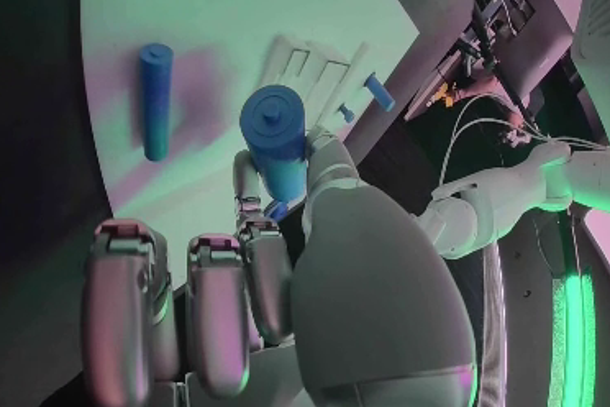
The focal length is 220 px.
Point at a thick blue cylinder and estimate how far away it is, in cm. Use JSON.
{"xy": [154, 59], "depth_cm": 6.8}
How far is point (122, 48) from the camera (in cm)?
6.2
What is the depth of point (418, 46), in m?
0.31
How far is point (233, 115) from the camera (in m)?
0.15
